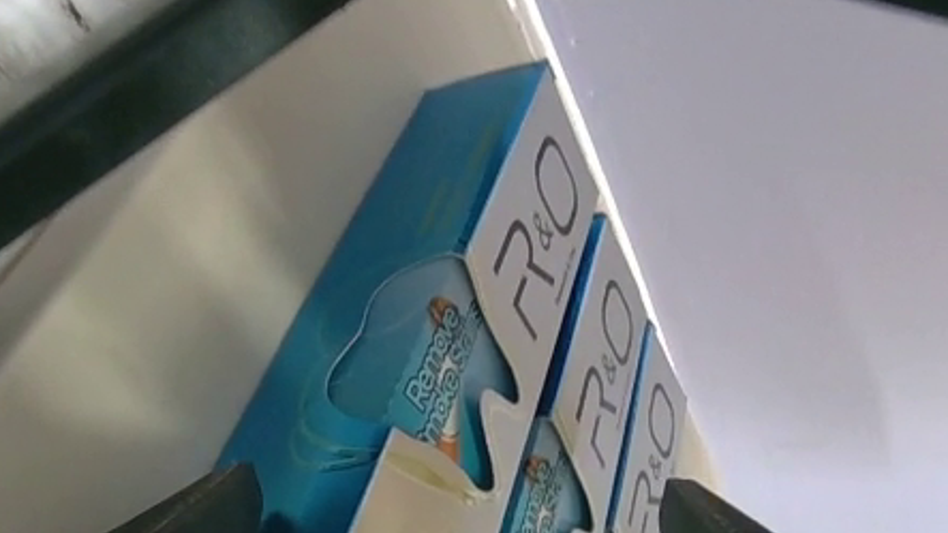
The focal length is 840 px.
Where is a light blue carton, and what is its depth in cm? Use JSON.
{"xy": [388, 416], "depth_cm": 16.7}
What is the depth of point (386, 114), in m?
0.23
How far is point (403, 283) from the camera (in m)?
0.19
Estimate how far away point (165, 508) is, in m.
0.13
